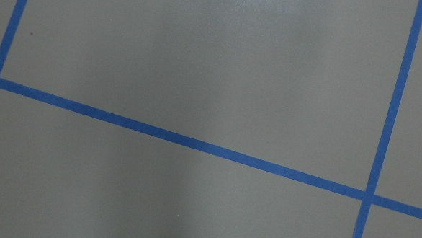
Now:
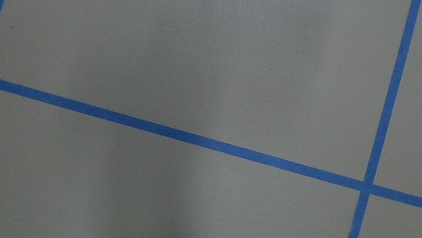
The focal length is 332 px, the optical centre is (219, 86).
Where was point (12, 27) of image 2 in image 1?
[31, 33]
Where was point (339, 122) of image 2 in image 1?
[342, 134]
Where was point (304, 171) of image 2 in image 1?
[307, 180]
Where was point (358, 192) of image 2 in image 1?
[360, 202]
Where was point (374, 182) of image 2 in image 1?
[376, 193]
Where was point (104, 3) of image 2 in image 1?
[119, 13]
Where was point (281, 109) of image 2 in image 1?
[287, 120]
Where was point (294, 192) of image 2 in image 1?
[298, 201]
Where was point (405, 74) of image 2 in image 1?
[406, 89]
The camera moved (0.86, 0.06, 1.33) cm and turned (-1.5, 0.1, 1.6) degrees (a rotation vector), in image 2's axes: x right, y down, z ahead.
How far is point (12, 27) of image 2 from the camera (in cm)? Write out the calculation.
Same point in image 1: (31, 33)
Lens distortion: small
With the camera's turn undone = (31, 33) rotated by (1.5, -0.1, -1.6) degrees = (28, 29)
Shift in x = 28 - 12 = 16 px
Pixels from centre = 28 - 219 = -191 px
Depth = (focal length * move right - pixels from centre * move ahead) / shift = (332 * 0.86 - (-191) * 1.33) / 16 = (285.52 - (-254.03)) / 16 = 539.55 / 16 = 33.7 cm
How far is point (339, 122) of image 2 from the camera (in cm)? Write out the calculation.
Same point in image 1: (342, 134)
Lens distortion: small
With the camera's turn undone = (342, 134) rotated by (1.5, -0.1, -1.6) degrees = (342, 122)
Shift in x = 342 - 339 = 3 px, too small to triangulate
Depth: about 33.9 cm
